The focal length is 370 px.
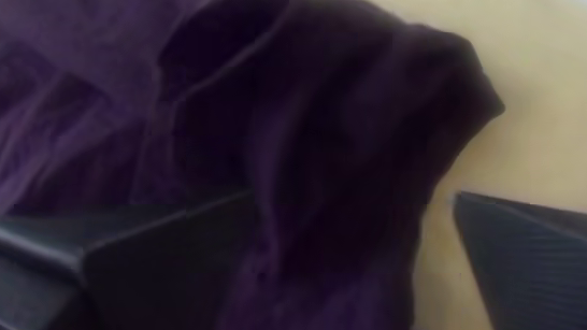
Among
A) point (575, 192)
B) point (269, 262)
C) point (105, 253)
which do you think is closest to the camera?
point (105, 253)

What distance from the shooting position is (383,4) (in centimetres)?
23.8

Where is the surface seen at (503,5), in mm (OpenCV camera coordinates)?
(169, -127, 244)

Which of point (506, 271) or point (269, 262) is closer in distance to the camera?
point (506, 271)

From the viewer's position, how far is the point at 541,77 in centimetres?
22.0

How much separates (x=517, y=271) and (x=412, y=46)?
0.12 metres

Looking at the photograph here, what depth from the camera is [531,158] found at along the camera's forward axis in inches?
7.80

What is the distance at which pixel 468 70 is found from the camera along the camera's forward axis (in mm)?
174

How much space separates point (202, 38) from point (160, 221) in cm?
10.6

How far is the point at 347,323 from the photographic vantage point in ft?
0.52

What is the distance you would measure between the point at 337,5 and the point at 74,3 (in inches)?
7.98

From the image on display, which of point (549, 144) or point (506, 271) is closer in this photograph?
point (506, 271)

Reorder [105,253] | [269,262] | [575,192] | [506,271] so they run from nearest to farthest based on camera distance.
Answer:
[105,253] < [506,271] < [269,262] < [575,192]

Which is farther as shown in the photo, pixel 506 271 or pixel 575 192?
pixel 575 192

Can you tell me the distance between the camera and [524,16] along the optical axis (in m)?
0.24

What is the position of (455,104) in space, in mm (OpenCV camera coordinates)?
(85, -31, 179)

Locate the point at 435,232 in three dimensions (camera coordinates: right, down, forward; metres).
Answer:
(0.074, 0.038, 0.184)

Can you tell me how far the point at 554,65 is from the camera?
0.735 feet

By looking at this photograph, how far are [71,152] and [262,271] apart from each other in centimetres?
12.1

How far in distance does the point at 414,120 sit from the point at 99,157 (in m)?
0.17

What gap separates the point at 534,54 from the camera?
227mm

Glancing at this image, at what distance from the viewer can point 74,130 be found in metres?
0.19

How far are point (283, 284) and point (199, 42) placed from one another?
0.375ft
